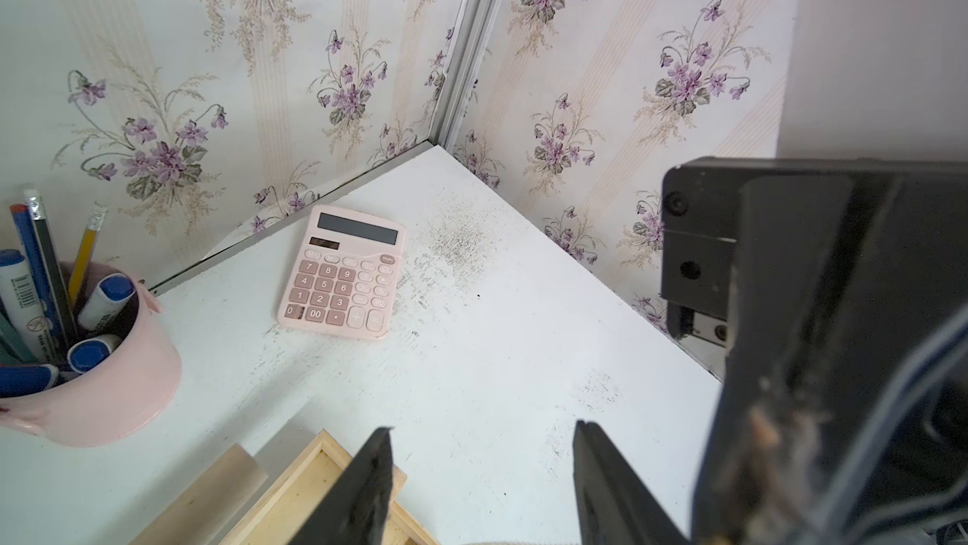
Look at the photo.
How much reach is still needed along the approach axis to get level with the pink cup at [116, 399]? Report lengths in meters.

0.121 m.

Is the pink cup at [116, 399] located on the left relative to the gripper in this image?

Yes.

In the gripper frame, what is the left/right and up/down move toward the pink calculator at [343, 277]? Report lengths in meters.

It's 0.175 m left and 0.146 m down in the gripper's frame.

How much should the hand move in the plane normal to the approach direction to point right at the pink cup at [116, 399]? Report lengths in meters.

To center the pink cup at [116, 399] on the tool axis, the gripper moves 0.272 m left and 0.129 m down.

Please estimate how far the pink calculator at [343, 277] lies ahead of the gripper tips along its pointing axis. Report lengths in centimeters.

Roughly 30.2 cm.

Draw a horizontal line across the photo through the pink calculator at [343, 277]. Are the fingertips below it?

Yes.

